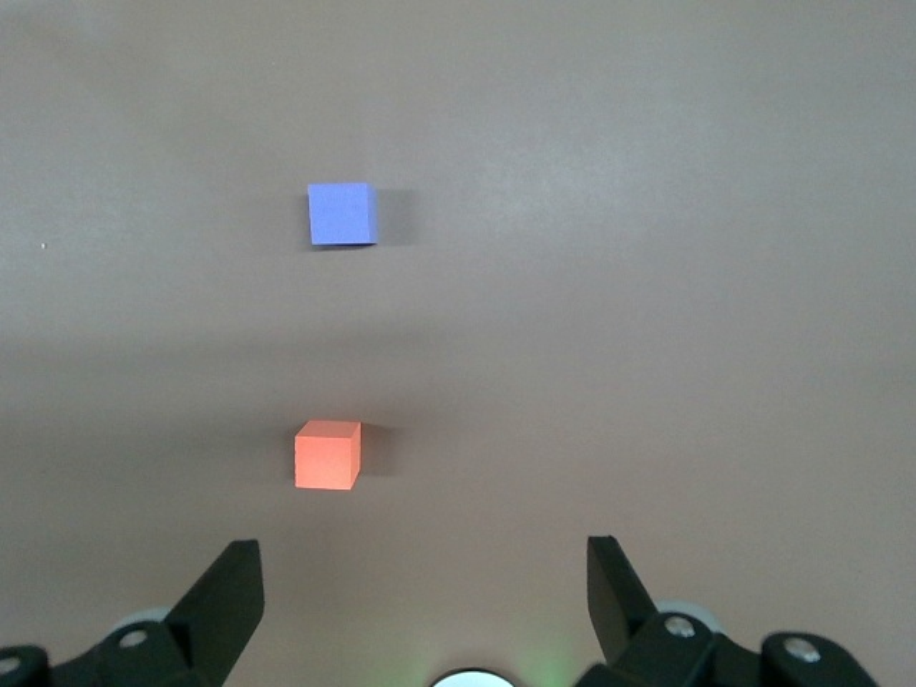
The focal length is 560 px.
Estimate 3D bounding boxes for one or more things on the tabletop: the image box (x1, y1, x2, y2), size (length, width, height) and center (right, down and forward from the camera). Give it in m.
- orange cube: [295, 419, 361, 489], [0.069, 0.066, 0.068], [-0.143, 0.120, 0.634] m

